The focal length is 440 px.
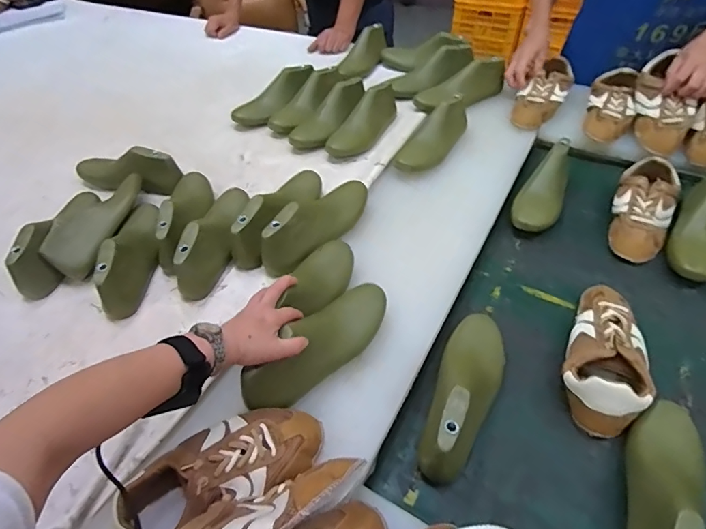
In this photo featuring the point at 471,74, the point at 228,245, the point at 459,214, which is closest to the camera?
the point at 228,245

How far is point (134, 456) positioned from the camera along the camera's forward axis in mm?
525

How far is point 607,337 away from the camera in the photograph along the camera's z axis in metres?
0.620

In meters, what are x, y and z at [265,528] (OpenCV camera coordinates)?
(-0.078, 0.233, 0.387)

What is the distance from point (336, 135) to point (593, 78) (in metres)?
0.646

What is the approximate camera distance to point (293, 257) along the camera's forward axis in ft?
2.350

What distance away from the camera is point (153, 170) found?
857 millimetres

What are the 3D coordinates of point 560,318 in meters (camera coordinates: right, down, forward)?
(0.321, 0.083, 0.716)

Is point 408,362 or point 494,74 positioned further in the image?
point 494,74

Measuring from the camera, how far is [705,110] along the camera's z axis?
0.916 m

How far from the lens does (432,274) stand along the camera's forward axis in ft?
2.355

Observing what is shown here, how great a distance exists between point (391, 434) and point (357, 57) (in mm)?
1002

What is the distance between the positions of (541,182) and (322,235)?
0.439m

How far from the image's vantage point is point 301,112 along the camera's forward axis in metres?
1.021

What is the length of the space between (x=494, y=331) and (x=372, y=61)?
883mm

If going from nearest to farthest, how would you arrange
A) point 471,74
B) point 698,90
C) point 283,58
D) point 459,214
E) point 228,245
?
point 228,245 → point 459,214 → point 698,90 → point 471,74 → point 283,58

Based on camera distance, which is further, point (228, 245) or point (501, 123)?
point (501, 123)

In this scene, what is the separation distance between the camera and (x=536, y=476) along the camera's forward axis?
56.7 cm

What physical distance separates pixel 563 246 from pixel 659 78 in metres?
0.465

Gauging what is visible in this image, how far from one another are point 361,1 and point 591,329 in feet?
3.892

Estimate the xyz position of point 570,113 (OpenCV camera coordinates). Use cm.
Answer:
(50.1, -35.0, 106.5)

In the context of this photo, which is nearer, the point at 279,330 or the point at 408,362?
the point at 279,330

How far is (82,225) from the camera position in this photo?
2.291 feet
